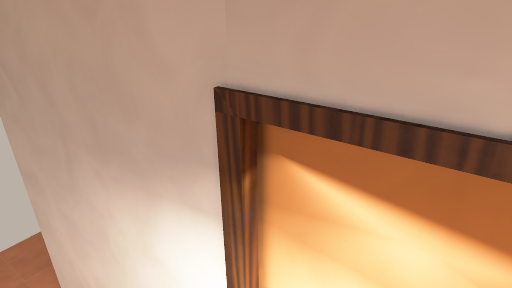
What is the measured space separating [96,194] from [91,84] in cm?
63.6

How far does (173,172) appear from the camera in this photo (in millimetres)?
1228

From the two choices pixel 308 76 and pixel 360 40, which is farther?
pixel 308 76

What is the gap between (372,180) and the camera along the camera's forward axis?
36.56 inches

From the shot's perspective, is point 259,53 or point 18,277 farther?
point 18,277

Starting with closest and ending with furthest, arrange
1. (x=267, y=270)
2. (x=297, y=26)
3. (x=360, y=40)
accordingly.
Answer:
(x=360, y=40), (x=297, y=26), (x=267, y=270)

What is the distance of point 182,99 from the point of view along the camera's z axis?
1.055 m

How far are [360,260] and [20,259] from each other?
12.309ft

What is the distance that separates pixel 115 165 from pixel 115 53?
0.528 metres

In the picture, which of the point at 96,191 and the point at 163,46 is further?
the point at 96,191

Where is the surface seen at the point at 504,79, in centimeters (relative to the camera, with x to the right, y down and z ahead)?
(41.5, -10.8, 55.5)

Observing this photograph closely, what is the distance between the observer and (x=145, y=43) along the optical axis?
1066mm

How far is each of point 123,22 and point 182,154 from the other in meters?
0.477

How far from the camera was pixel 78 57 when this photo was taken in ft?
4.400

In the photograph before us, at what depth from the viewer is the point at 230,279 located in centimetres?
121.7

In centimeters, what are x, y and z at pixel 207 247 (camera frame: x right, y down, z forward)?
(-18.6, 39.6, 127.0)

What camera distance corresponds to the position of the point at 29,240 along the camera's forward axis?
12.149 feet

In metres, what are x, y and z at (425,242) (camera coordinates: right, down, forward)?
(0.460, 0.267, 0.900)

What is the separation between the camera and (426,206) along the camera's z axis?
86.4cm

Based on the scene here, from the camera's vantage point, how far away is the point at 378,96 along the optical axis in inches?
27.06

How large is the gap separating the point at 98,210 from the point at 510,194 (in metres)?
1.762

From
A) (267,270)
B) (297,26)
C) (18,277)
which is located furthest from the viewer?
(18,277)

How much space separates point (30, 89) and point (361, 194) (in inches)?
68.34
